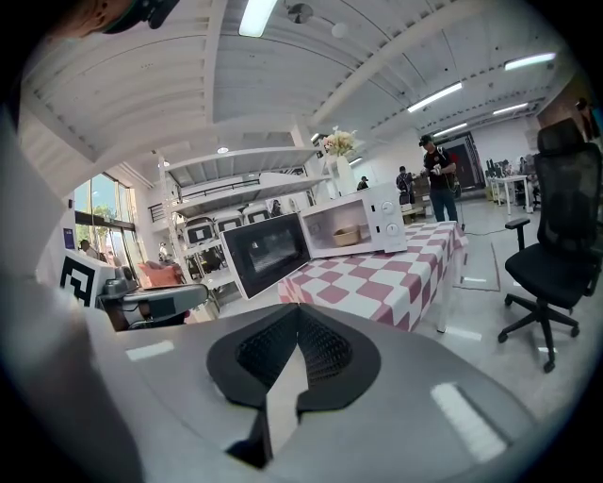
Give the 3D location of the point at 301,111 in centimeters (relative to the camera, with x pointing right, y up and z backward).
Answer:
(2.6, 229.4, -210.4)

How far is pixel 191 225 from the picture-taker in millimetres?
1188

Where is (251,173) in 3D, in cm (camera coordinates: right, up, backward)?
(-71.7, 93.3, -190.3)

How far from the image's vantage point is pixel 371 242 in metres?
0.509

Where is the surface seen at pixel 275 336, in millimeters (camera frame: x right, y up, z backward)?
(-16, -62, -79)

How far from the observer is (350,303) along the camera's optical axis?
0.298 m

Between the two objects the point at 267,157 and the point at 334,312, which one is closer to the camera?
the point at 334,312

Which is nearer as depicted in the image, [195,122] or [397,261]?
[397,261]

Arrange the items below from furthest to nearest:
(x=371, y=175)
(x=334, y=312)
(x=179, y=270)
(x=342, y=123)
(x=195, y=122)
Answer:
(x=371, y=175) > (x=342, y=123) > (x=179, y=270) > (x=195, y=122) > (x=334, y=312)

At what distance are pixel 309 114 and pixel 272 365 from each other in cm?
327.5

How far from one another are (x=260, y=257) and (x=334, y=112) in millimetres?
3145

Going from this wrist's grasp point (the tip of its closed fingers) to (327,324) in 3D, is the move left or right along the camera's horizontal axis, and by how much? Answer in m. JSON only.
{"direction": "right", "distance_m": 0.023}

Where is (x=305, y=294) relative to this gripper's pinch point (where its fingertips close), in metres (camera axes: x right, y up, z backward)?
(0.023, -0.131, -0.331)

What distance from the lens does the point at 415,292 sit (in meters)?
0.282

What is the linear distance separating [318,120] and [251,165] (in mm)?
1701

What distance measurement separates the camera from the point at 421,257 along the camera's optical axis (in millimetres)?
365

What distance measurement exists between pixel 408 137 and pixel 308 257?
486.7cm

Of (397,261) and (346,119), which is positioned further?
(346,119)

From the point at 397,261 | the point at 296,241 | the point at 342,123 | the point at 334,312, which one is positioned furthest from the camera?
the point at 342,123

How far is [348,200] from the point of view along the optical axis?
0.515 m

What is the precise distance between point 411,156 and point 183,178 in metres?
5.173

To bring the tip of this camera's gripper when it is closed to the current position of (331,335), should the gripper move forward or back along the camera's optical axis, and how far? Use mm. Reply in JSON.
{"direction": "back", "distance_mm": 38}

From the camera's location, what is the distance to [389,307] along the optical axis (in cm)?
24.2

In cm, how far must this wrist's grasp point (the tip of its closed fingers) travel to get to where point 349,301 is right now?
25.3

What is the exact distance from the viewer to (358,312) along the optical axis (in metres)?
0.259

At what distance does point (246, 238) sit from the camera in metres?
0.463

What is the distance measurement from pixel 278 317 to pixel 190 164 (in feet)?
5.396
